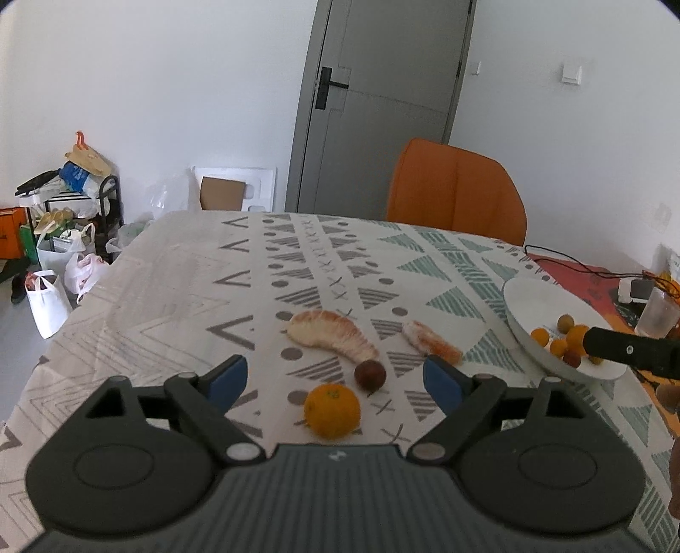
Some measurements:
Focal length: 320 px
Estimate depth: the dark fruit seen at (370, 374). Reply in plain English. 0.8 ft or so.
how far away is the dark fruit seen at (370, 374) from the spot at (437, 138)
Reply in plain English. About 5.9 ft, straight-line.
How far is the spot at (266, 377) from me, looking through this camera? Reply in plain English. The camera is 0.8 ft from the spot at (266, 377).
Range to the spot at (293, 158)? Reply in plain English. Estimated at 5.2 ft.
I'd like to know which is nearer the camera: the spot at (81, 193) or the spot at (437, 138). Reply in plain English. I'd say the spot at (81, 193).
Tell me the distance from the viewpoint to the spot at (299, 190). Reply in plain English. Estimated at 5.6 ft.
